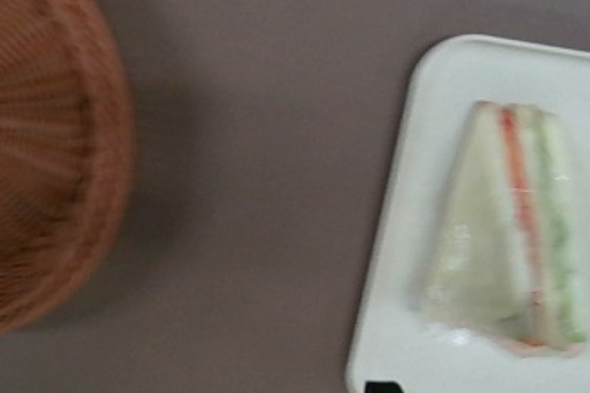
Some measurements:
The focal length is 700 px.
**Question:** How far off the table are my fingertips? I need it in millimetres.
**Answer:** I'd estimate 310 mm.

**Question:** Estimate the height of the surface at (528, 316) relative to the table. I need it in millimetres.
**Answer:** Its height is 80 mm.

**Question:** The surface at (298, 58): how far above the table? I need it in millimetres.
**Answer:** Its height is 0 mm.

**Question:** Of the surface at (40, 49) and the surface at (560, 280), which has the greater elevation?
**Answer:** The surface at (560, 280) is higher.

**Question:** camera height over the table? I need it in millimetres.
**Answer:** It's 452 mm up.

